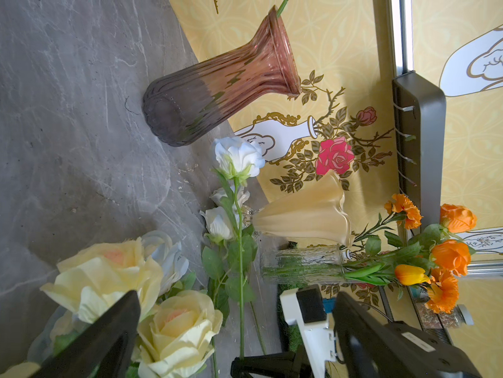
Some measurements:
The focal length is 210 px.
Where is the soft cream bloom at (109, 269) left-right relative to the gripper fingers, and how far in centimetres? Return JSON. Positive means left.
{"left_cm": 8.8}
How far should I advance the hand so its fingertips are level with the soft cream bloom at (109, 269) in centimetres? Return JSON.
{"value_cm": 4.5}
